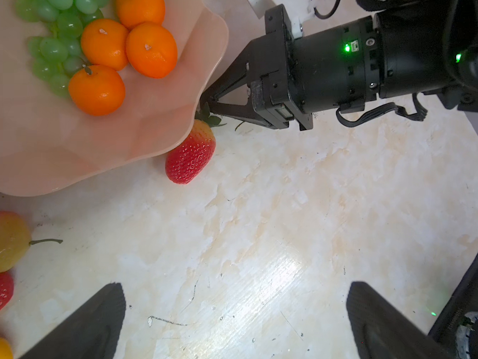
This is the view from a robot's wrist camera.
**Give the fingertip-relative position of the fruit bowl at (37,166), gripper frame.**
13.0 cm left, 1.5 cm up, 7.9 cm forward

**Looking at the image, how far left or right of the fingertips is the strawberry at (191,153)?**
3.6 cm left

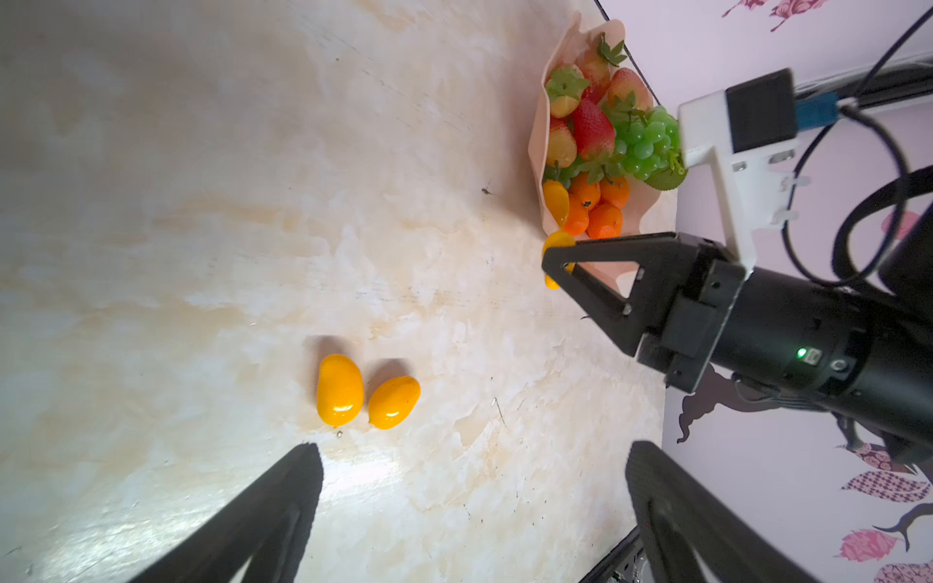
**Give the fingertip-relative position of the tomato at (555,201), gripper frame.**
7.7 cm right, 1.6 cm up, 22.4 cm forward

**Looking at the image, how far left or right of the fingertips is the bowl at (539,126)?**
5.6 cm right

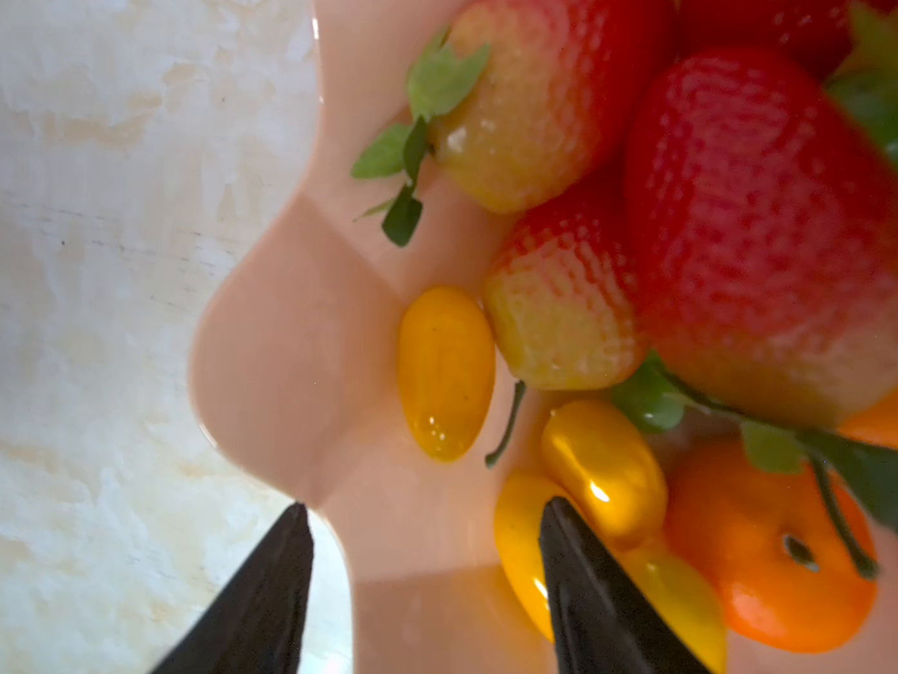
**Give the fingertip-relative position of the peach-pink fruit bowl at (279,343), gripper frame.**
3.4 cm left, 3.4 cm up, 1.8 cm forward

